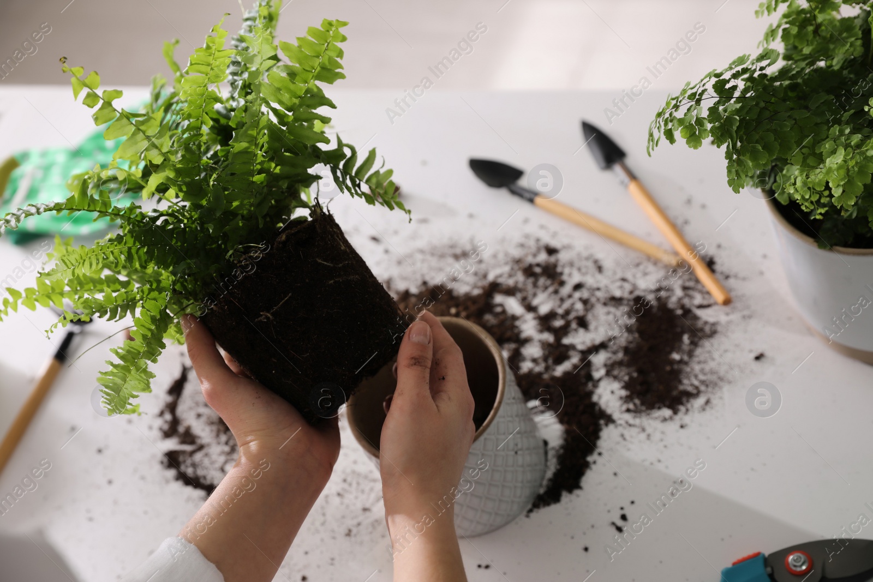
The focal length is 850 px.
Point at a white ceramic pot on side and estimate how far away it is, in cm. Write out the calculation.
Pixel: (494, 438)
Opposite edges: (393, 363), (527, 506)
Size in the image = sqrt((527 - 393)**2 + (506 - 363)**2) = 196 px
Actual size ~ 13.6 cm
Distance from the camera = focal length * actual size / size in the image = 850 * 13.6 / 196 = 59.0 cm
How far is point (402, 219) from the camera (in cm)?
76.4
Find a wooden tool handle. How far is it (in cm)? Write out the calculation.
Pixel: (607, 231)
Opposite edges: (533, 199), (679, 262)
Size in the image = sqrt((679 - 533)**2 + (262 - 199)**2) = 159 px
Actual size ~ 13.3 cm
Distance from the camera = focal length * actual size / size in the image = 850 * 13.3 / 159 = 71.1 cm
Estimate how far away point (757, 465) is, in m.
0.607
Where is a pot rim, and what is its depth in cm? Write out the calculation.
Pixel: (500, 385)
Opposite edges: (358, 443), (501, 354)
Size in the image = sqrt((501 - 358)**2 + (443 - 354)**2) = 168 px
Actual size ~ 11.1 cm
Distance from the camera = focal length * actual size / size in the image = 850 * 11.1 / 168 = 56.2 cm
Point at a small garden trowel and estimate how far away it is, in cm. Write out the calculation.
Pixel: (564, 211)
Opposite edges: (470, 162), (677, 263)
Size in the image = sqrt((677 - 470)**2 + (263 - 162)**2) = 230 px
Actual size ~ 20.0 cm
Distance from the camera = focal length * actual size / size in the image = 850 * 20.0 / 230 = 73.9 cm
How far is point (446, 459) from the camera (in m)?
0.532
